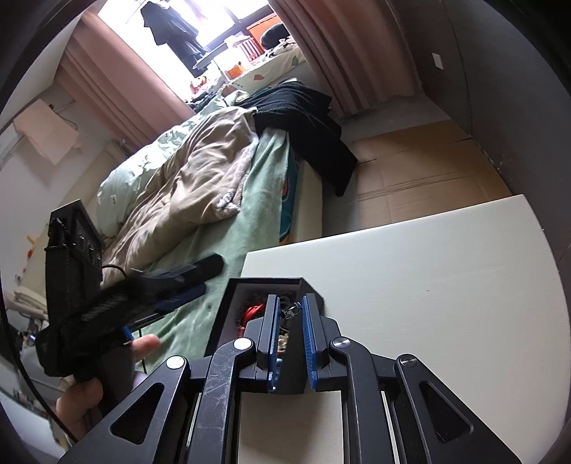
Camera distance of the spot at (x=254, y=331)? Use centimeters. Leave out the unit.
9.1

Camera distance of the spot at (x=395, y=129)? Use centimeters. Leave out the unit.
104.1

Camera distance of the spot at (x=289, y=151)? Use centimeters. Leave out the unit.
69.9

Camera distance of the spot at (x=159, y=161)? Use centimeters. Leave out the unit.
104.9

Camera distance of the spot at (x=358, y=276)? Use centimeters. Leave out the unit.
24.4

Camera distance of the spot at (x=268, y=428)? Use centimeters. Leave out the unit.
18.4

